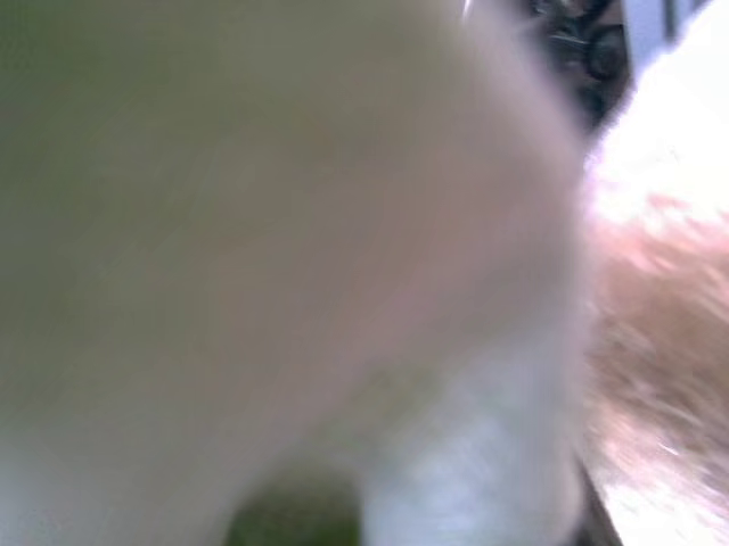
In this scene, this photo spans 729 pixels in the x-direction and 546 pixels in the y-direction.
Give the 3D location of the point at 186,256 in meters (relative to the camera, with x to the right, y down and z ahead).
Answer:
(-0.032, -0.002, 0.081)

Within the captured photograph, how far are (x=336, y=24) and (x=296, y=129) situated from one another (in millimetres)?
27

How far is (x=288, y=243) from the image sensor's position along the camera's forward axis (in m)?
0.081

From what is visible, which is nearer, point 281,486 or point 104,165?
point 281,486

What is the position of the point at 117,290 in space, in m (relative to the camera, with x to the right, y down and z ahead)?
(-0.040, 0.004, 0.075)

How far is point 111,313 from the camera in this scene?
0.072 meters

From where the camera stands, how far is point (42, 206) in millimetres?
75

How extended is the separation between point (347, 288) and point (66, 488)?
4.9cm

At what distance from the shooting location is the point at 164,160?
0.085m

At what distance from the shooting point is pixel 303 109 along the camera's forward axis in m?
0.096

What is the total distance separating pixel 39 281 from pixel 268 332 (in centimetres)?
3.6

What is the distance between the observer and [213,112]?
92 mm

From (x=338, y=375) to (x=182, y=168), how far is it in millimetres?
50

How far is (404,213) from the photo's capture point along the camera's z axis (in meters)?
0.089

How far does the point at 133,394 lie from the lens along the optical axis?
0.067 meters

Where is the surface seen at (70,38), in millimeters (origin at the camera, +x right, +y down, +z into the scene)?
(-54, -42, 84)

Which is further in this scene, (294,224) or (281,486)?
(294,224)

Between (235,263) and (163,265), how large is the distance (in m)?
0.012

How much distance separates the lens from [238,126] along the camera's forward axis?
9.2cm
